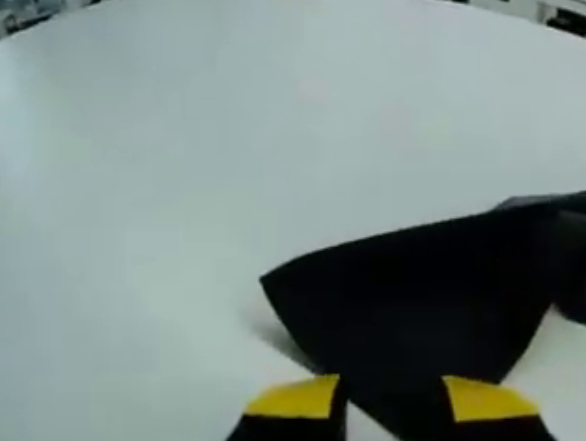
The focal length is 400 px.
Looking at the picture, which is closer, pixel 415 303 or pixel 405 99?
pixel 415 303

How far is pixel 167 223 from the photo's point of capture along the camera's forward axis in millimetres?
196

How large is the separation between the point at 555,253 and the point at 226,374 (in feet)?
0.444

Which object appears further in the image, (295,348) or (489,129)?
(489,129)

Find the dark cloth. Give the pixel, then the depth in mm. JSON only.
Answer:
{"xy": [519, 284], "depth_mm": 134}

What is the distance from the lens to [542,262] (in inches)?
5.25

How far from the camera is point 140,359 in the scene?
0.444 ft

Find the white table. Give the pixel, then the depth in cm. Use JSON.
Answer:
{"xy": [146, 148], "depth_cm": 25.8}

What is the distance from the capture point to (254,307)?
153mm

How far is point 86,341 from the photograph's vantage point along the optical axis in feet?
0.464

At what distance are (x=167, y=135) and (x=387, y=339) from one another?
0.211 metres

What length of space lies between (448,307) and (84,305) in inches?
6.04

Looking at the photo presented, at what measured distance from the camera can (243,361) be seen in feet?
0.440

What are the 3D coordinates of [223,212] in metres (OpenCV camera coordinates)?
(-0.036, -0.004, 0.200)

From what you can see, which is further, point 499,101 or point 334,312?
point 499,101

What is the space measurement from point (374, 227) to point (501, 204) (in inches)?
2.92

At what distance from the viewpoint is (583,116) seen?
297 millimetres

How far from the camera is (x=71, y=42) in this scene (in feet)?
2.038

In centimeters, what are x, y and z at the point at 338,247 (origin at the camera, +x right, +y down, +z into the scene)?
(1.7, 1.0, 14.7)
